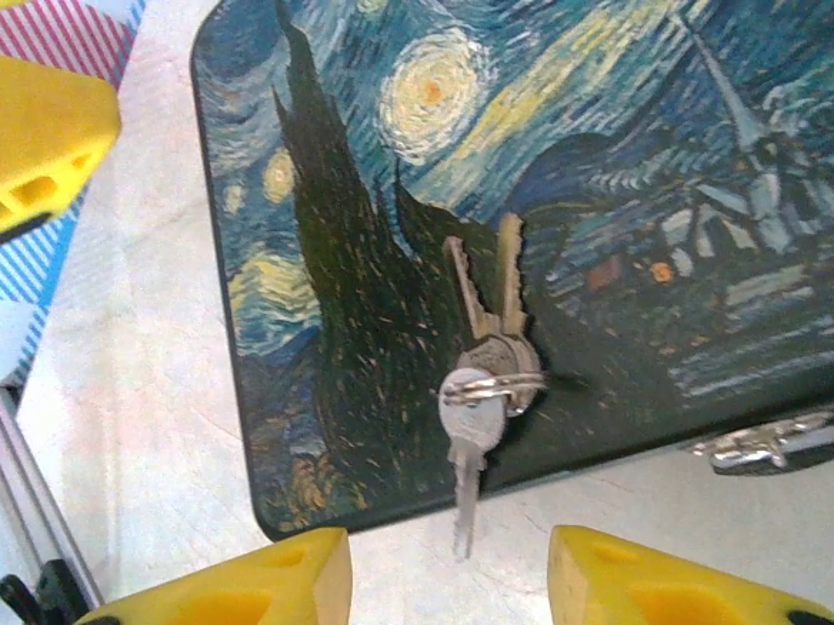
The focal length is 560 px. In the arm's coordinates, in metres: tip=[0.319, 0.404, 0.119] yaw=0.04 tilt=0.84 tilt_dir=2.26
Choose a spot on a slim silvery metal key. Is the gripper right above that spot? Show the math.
Slim silvery metal key: pixel (467, 471)
Going straight down, the gripper lands at: (631, 500)
Gap right in the picture ≈ -0.006 m
Gap up in the picture ≈ 0.013 m
Picture right, in the arm's axes = (cos(yaw), sin(yaw)) = (cos(0.04), sin(0.04)) = (0.999, 0.040)
Picture up, in the arm's axes = (-sin(yaw), cos(yaw)) = (-0.040, 0.999)
Move = gap right × picture right + gap up × picture up = -0.006 × (0.999, 0.040) + 0.013 × (-0.040, 0.999) = (-0.007, 0.013) m
Goal = tip + move = (0.319, 0.404) + (-0.007, 0.013) = (0.312, 0.417) m
Length of the move = √((-0.007)² + 0.013²) = 0.015 m
Lined up (within 0.02 m)? 0.015 < 0.02, so yes
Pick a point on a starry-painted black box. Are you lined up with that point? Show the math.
Starry-painted black box: pixel (346, 286)
Going straight down, the gripper lands at: (631, 500)
Gap right in the picture ≈ -0.041 m
Gap up in the picture ≈ 0.058 m
Picture right, in the arm's axes = (cos(yaw), sin(yaw)) = (cos(0.04), sin(0.04)) = (0.999, 0.040)
Picture up, in the arm's axes = (-sin(yaw), cos(yaw)) = (-0.040, 0.999)
Move = gap right × picture right + gap up × picture up = -0.041 × (0.999, 0.040) + 0.058 × (-0.040, 0.999) = (-0.043, 0.056) m
Goal = tip + move = (0.319, 0.404) + (-0.043, 0.056) = (0.276, 0.460) m
Length of the move = √((-0.043)² + 0.056²) = 0.071 m
Lined up (within 0.02 m)? 0.071 ≥ 0.02, so no
